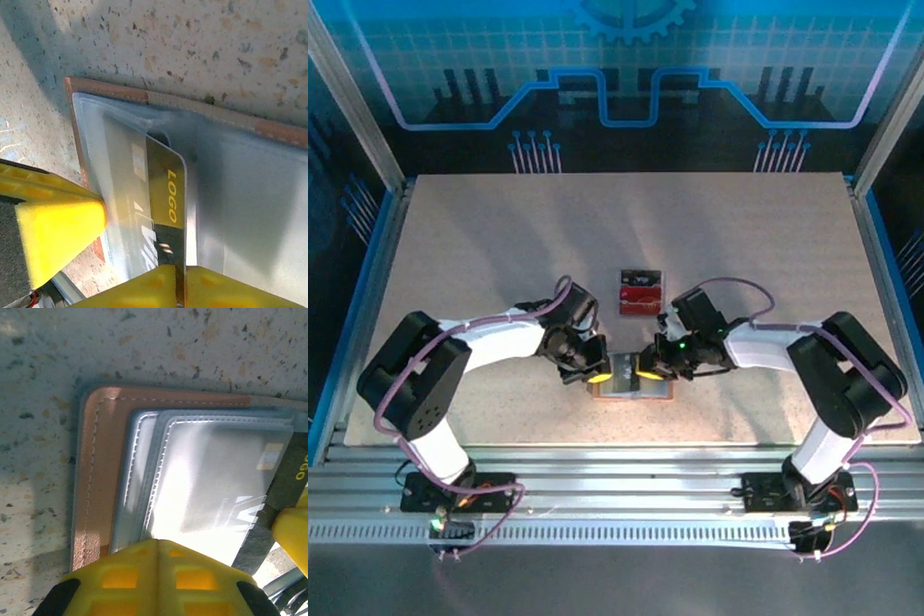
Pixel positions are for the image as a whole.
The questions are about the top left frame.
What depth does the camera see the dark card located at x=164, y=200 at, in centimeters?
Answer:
I'd estimate 9.3 centimeters.
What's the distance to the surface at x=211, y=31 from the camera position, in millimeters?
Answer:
79 millimeters or so.
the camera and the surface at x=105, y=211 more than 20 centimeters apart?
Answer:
no
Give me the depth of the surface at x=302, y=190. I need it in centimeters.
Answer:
Somewhere near 6.5 centimeters.
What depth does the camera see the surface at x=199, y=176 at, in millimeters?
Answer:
89 millimeters or so.
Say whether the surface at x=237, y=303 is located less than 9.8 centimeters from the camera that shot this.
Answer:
yes
